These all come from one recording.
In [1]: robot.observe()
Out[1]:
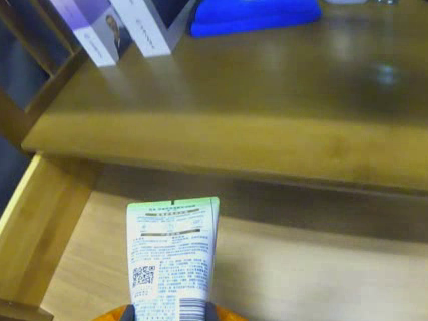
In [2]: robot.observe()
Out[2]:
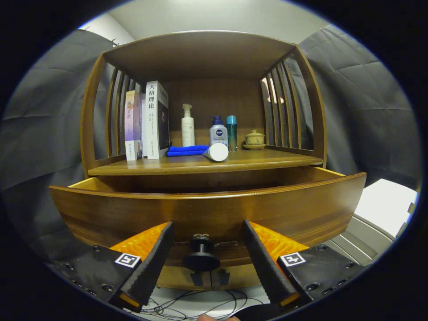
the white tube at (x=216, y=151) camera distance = 29cm
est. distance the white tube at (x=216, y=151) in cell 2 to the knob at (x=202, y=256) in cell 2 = 22cm
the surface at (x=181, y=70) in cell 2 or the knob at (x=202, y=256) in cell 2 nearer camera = the knob at (x=202, y=256) in cell 2
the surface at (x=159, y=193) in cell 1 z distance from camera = 37cm
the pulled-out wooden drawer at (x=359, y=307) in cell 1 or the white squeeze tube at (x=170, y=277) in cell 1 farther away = the pulled-out wooden drawer
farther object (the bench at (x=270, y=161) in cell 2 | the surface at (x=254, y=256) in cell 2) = the bench at (x=270, y=161) in cell 2
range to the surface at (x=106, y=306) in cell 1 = 31cm
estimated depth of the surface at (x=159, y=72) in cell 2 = 43cm
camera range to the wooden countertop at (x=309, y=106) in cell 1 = 23cm
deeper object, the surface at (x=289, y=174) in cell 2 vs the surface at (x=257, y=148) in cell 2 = the surface at (x=257, y=148) in cell 2
